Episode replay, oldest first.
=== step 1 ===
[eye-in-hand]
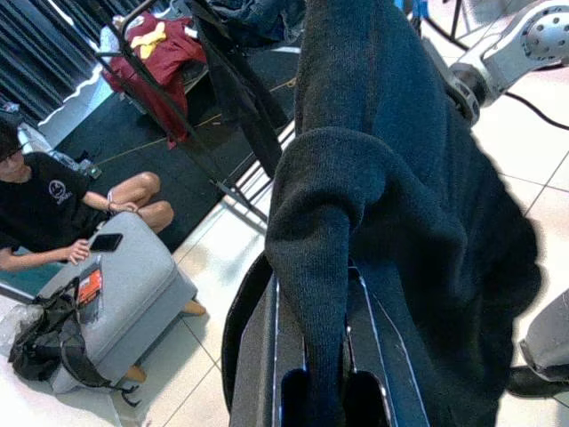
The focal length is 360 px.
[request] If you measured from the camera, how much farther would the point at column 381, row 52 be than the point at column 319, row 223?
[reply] 2.9 centimetres
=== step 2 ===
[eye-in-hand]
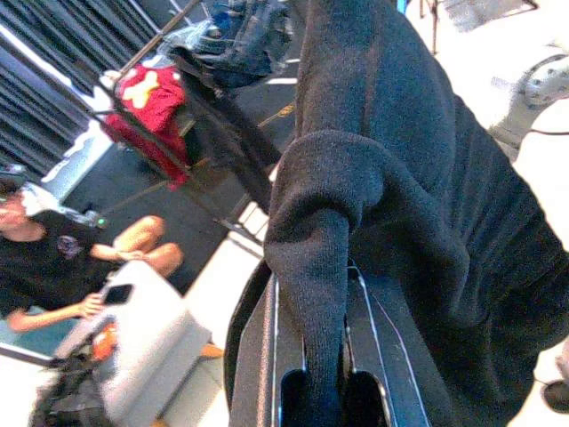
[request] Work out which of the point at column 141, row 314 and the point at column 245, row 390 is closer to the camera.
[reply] The point at column 245, row 390
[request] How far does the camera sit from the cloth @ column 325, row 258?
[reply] 7.1 centimetres
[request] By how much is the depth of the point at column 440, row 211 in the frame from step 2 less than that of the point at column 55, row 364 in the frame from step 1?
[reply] 92.7 centimetres
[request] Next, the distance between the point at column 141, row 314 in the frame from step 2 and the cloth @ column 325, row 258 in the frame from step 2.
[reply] 123.1 centimetres
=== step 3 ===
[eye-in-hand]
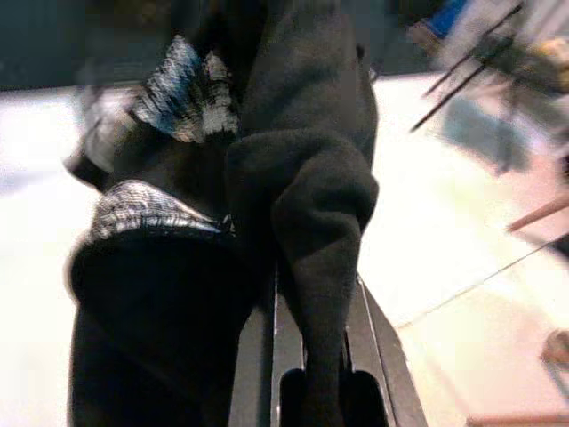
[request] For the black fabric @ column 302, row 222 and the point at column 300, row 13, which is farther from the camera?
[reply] The point at column 300, row 13
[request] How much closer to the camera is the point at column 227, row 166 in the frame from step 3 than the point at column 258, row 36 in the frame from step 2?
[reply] 101.0 centimetres
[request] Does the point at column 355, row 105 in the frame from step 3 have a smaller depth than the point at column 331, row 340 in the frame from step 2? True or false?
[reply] False
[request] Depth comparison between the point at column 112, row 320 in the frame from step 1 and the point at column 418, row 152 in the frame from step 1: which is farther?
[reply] The point at column 112, row 320 in the frame from step 1
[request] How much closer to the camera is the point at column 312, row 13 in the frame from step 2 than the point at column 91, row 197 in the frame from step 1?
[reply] 136.5 centimetres
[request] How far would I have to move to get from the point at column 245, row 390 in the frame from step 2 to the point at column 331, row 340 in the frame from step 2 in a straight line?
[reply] 1.7 centimetres
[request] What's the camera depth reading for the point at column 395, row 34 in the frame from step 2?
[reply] 10.7 centimetres
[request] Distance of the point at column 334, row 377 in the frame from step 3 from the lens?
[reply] 6.7 centimetres
